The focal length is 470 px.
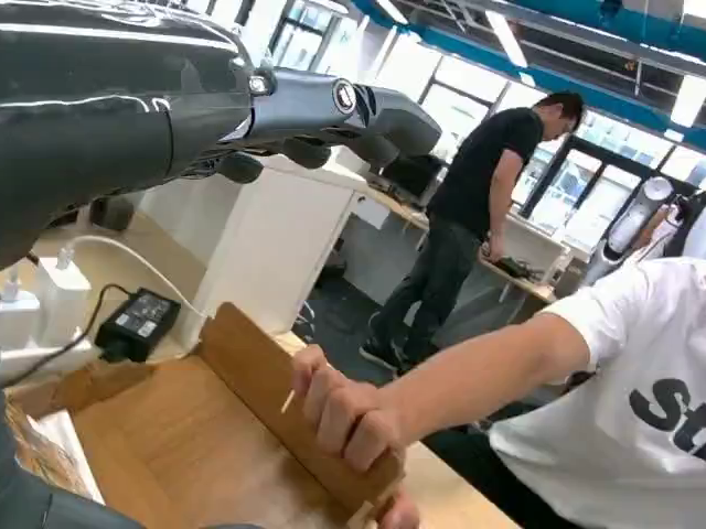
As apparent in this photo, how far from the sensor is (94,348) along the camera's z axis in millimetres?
450

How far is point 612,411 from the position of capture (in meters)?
0.645

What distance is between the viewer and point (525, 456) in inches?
28.77

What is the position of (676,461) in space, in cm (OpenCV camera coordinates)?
(39.8, 24.3, 60.4)

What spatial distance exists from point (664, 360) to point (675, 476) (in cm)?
14.3

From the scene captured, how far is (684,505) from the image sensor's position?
0.608 metres

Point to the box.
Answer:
(175,440)

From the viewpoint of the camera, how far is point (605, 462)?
0.653 meters

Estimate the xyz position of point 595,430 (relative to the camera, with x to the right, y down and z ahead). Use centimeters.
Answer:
(32.6, 22.5, 65.8)

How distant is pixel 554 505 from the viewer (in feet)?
2.276

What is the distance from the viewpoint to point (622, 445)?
0.637 meters

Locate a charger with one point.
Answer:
(139,321)

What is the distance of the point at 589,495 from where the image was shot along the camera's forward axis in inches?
26.24

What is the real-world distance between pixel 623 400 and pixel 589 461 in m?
0.101

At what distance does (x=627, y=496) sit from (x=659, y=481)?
0.154 feet
